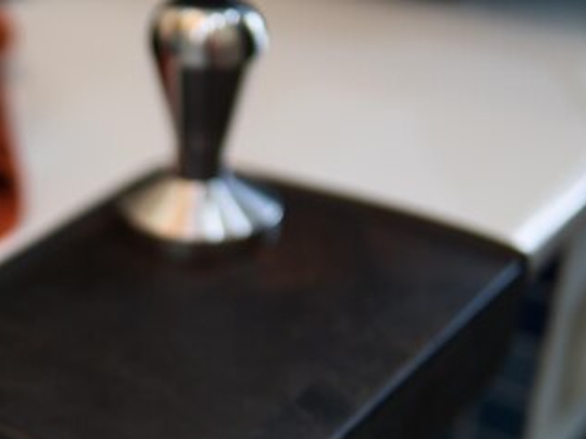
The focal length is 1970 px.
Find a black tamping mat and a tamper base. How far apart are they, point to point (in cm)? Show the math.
Black tamping mat: at (231, 378), depth ≈ 63.3 cm
Tamper base: at (201, 209), depth ≈ 72.7 cm
Offset in the image plane ≈ 6.3 cm
Depth offset = 72.7 - 63.3 = 9.4 cm
Total distance = √(offset in the image plane² + depth offset²) = √(6.3² + 9.4²) = 11.3 cm
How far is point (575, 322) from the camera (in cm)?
86.7
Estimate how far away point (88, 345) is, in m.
0.65
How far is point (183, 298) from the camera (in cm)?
68.4
